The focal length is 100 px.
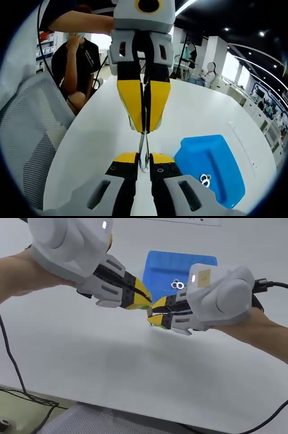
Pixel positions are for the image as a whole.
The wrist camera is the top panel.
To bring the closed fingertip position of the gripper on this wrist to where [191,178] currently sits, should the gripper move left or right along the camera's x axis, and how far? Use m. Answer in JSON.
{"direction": "right", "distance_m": 0.030}

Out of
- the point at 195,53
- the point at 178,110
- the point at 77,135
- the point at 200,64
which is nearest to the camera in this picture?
the point at 77,135

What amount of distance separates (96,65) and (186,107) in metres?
0.807

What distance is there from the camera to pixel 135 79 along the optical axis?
82 mm

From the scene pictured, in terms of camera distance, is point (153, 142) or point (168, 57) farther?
point (153, 142)

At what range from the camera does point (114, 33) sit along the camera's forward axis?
3.53 inches

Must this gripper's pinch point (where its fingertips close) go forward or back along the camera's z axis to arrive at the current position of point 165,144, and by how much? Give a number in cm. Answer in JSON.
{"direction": "forward", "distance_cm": 7.3}

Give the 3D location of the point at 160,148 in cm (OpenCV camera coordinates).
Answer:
(3.4, 8.1, 18.9)

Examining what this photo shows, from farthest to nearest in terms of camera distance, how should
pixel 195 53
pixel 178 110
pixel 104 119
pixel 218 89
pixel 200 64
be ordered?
pixel 200 64 → pixel 218 89 → pixel 195 53 → pixel 178 110 → pixel 104 119

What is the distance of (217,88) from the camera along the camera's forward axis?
2.699 meters

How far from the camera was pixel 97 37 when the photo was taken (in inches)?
116.59

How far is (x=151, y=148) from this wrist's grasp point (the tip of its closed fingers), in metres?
0.064

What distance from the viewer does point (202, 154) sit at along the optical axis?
178 millimetres

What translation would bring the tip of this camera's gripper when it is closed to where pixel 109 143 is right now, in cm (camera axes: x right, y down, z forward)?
(-7.6, 0.7, 5.4)

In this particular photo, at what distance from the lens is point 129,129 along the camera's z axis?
0.221 m

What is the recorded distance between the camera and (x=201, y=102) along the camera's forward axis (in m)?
0.410

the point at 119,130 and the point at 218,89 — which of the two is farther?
the point at 218,89

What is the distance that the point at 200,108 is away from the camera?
0.357 meters

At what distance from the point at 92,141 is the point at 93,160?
0.045 m

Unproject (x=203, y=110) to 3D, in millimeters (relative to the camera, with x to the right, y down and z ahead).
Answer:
(253, 1, 352)

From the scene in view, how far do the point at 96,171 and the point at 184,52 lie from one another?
2.061 metres

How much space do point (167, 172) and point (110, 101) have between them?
0.282 metres

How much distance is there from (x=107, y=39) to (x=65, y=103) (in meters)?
4.480

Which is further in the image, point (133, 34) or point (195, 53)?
point (195, 53)

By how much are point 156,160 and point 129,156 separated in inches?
1.13

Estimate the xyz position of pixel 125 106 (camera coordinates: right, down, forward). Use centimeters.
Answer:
(-1.7, -0.4, 8.0)

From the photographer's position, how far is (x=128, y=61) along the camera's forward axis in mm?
85
